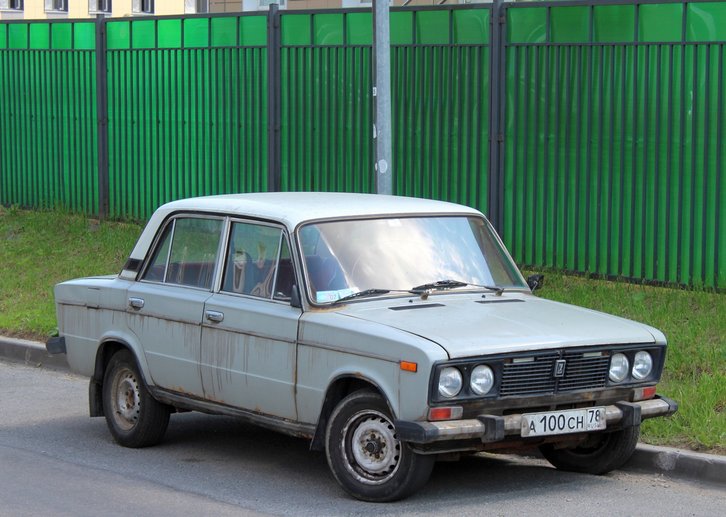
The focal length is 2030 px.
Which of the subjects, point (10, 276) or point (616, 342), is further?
point (10, 276)

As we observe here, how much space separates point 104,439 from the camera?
14.0 metres

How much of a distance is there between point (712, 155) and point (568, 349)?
792 centimetres

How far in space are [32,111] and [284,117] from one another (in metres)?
6.06

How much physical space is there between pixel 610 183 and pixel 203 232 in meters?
6.94

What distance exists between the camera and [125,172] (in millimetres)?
27469

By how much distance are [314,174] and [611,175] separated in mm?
5602

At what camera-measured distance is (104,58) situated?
27703mm

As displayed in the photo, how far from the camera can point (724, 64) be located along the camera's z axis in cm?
1775

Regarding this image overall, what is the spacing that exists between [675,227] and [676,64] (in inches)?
57.7

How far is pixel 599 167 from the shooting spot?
19203 millimetres

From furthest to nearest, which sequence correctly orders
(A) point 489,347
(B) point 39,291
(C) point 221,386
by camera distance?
(B) point 39,291 > (C) point 221,386 > (A) point 489,347

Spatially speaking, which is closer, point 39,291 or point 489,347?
point 489,347

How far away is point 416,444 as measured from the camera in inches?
395

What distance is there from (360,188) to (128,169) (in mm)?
5466

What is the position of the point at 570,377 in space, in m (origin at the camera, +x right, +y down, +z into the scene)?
(1.08, 0.62, 10.55)

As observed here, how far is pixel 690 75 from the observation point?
712 inches

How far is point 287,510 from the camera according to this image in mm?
10523

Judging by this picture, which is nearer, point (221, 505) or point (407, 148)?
point (221, 505)

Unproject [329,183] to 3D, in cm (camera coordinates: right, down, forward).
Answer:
(-40, -87, 2364)

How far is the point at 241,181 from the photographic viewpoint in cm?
2534

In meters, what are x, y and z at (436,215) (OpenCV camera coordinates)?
(0.46, -0.27, 12.56)

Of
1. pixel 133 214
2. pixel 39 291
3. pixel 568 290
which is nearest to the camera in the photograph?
pixel 568 290
